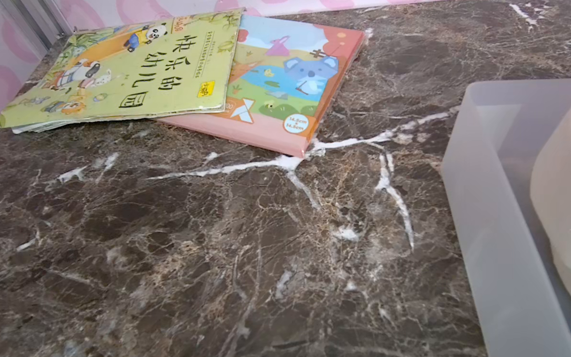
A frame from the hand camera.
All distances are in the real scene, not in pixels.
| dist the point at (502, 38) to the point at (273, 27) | 21.0 centimetres |
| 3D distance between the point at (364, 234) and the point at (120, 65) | 26.8 centimetres |
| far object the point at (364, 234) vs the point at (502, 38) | The point at (502, 38) |
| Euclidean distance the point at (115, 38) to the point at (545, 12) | 41.9 centimetres |
